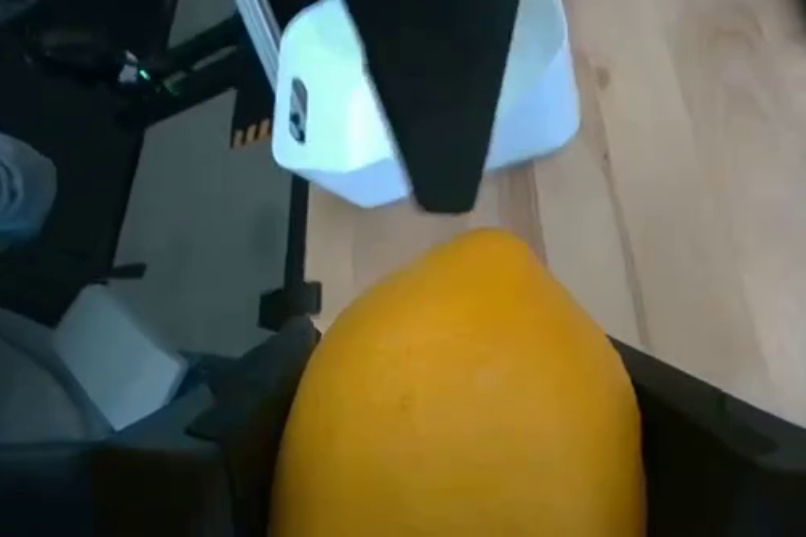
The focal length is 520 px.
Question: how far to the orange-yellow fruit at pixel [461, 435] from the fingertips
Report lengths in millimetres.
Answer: Roughly 51 millimetres

